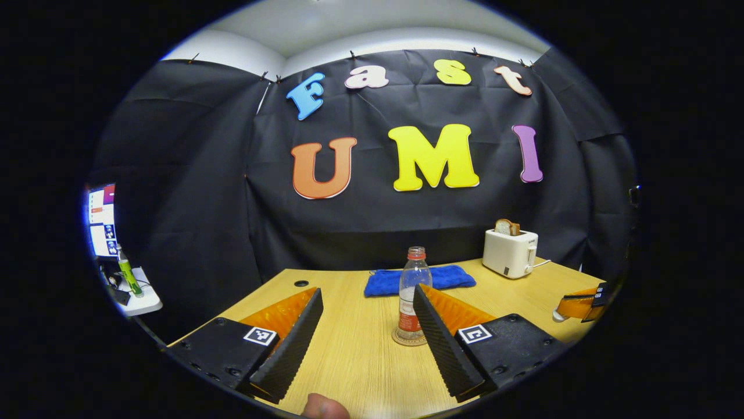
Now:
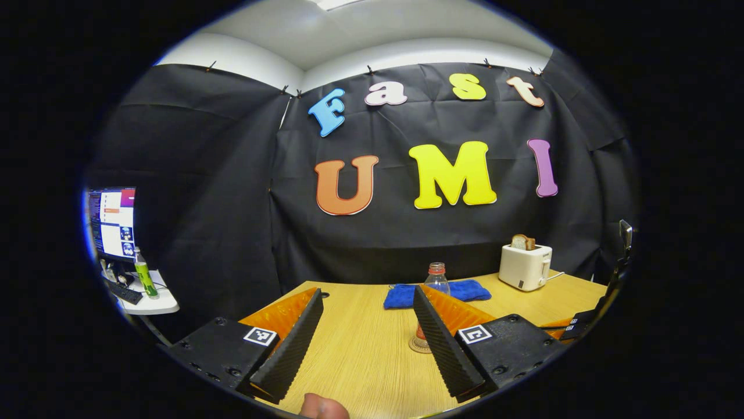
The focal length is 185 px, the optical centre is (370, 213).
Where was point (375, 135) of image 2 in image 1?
[354, 117]
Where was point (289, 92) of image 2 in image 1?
[268, 78]
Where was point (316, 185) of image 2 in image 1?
[292, 169]
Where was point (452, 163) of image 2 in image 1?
[433, 145]
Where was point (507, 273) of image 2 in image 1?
[491, 259]
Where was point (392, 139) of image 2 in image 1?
[371, 121]
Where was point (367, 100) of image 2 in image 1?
[347, 83]
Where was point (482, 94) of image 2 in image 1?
[467, 80]
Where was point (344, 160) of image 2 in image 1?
[322, 143]
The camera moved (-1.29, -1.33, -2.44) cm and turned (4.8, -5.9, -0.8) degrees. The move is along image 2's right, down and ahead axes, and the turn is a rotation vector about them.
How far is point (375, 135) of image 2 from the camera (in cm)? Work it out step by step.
Match in image 1: (354, 117)
Lens distortion: too large to triangulate
Depth ≈ 76.7 cm
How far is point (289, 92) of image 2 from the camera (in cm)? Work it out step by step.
Match in image 1: (268, 78)
Lens distortion: too large to triangulate
Depth ≈ 93.5 cm
